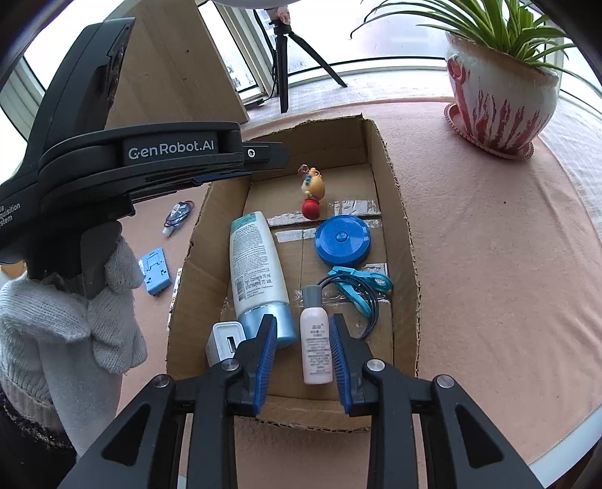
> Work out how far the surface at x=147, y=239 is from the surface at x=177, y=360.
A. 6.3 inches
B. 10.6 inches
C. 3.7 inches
B.
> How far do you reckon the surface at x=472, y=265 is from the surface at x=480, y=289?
0.9 inches
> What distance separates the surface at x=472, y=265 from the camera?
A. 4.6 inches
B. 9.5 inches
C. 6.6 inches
C.
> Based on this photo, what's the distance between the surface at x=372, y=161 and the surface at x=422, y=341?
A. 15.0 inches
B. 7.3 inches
B.
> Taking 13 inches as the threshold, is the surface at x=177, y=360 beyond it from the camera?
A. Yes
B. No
B.
